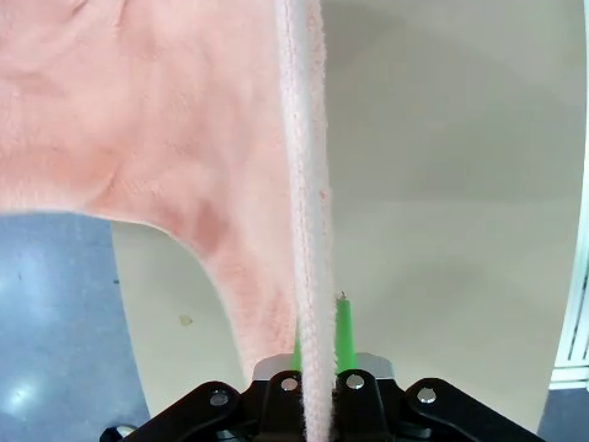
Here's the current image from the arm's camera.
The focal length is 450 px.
[request] In three-dimensional space, how far apart are point [91, 232] and point [199, 104]?
[reply] 57 inches
[request] How far apart are point [360, 126] and point [399, 310] in real space, point to point?
[reply] 9 inches
[request] Check if point [399, 296] is closer to camera than point [91, 232]. Reply YES or NO.
[reply] YES
[request] How distant is point [434, 116] from point [97, 0]?
[reply] 15 inches
[request] Depth estimate for point [399, 310], please.
[reply] 20 inches
[request] I want to know how far point [199, 104] is from the camera.
[reply] 17 inches
[request] Find the distance between point [97, 0] and the camera.
[reply] 16 inches
